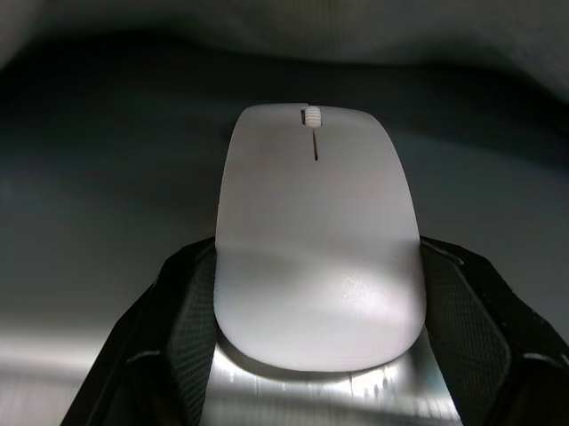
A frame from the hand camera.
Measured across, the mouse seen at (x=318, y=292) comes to 5.3 cm.
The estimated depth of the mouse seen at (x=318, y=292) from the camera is 8.2 cm.
